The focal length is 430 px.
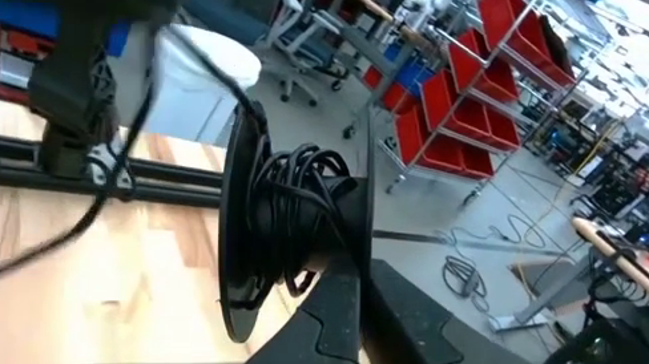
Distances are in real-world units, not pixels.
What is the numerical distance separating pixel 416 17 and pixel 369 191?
139.79 inches

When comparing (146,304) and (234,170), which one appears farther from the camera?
(146,304)

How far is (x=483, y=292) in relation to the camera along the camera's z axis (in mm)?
2769

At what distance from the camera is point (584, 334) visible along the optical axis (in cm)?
230.8

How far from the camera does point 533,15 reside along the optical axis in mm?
2914

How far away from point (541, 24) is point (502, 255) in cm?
176.1

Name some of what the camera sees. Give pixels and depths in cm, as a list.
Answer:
- small round black disc (242, 226): 11.8 cm
- coil (309, 178): 12.7 cm

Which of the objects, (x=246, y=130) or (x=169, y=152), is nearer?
(x=246, y=130)

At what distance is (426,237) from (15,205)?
273.0 cm

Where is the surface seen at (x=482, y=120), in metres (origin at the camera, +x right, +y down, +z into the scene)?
(1.220, -0.477, 3.356)

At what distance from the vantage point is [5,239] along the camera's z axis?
0.443 m

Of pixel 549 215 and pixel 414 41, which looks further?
pixel 549 215

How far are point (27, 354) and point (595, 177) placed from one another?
554.1cm

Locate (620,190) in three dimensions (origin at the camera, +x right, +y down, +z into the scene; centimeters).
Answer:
(321.4, 9.5, 465.4)

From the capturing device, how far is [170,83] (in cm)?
166.7

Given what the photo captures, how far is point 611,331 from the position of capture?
217.1 centimetres

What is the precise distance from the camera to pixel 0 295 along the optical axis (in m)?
0.395

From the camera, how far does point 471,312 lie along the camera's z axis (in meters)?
2.484
